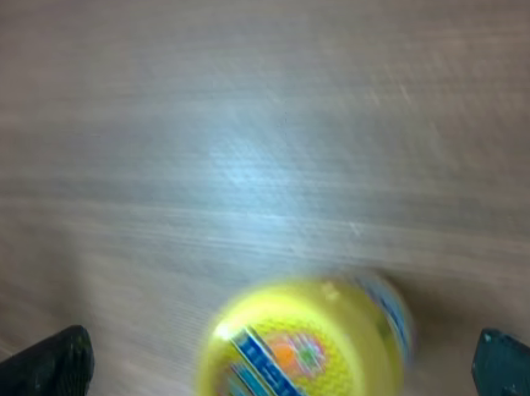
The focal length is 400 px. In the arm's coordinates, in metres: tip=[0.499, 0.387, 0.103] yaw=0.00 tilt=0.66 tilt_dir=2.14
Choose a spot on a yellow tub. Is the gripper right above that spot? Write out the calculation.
Yellow tub: pixel (306, 356)
Going straight down, the gripper lands at: (298, 336)
Error right in the picture ≈ 0.002 m
Error up in the picture ≈ -0.005 m
Picture right, in the arm's axes = (cos(yaw), sin(yaw)) = (cos(0.00), sin(0.00)) = (1.000, 0.000)
Picture up, in the arm's axes = (-sin(yaw), cos(yaw)) = (0.000, 1.000)
Move = error right × picture right + error up × picture up = 0.002 × (1.000, 0.000) + (-0.005) × (0.000, 1.000) = (0.002, -0.005) m
Goal = tip + move = (0.499, 0.387) + (0.002, -0.005) = (0.501, 0.382) m
Length of the move = √(0.002² + (-0.005)²) = 0.005 m
Lined up (within 0.02 m)? 0.005 < 0.02, so yes
